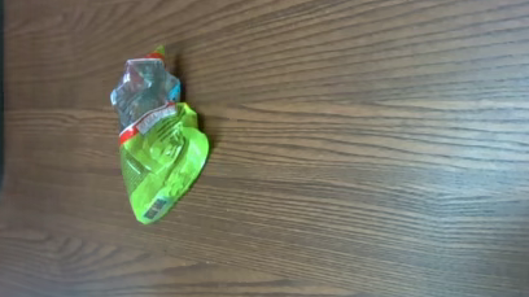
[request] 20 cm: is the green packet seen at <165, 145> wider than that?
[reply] no
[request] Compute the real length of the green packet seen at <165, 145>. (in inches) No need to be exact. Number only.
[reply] 6
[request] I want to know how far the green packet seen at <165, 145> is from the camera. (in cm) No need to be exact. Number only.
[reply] 40
